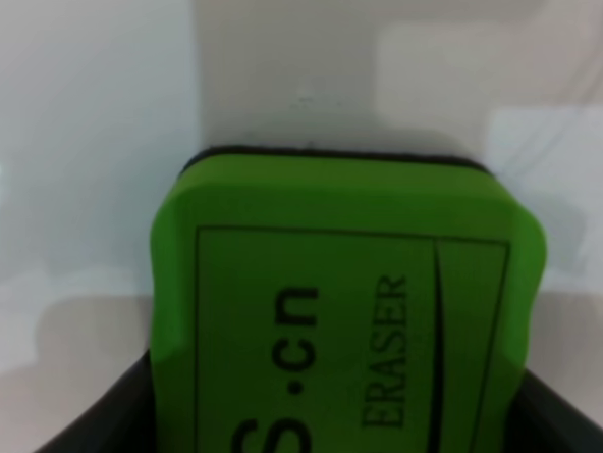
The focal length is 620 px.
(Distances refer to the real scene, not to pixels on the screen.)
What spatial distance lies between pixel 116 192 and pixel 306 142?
0.035 metres

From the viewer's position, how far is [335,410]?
9.6 cm

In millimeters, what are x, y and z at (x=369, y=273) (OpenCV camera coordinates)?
(10, 7, 90)

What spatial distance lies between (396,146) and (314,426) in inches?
1.94

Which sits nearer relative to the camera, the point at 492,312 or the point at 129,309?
the point at 492,312

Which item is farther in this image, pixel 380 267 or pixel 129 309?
pixel 129 309

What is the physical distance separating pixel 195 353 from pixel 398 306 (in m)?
0.031

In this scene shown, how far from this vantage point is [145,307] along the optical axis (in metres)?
0.121

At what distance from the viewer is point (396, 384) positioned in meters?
0.095

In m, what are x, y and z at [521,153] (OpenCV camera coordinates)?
(0.039, -0.013, 0.110)

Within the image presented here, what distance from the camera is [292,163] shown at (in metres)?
0.098

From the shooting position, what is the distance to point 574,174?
0.366 feet

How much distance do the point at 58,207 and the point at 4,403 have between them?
0.155 ft

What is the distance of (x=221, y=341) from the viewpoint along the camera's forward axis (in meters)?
0.093

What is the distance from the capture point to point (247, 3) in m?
0.097

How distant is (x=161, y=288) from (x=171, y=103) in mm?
32

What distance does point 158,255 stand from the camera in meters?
0.090

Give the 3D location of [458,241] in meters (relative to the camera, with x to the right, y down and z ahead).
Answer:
(0.023, 0.002, 0.089)

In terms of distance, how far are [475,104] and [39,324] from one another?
91 mm

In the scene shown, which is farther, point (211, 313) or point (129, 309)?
point (129, 309)

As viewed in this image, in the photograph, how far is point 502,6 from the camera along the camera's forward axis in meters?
0.099
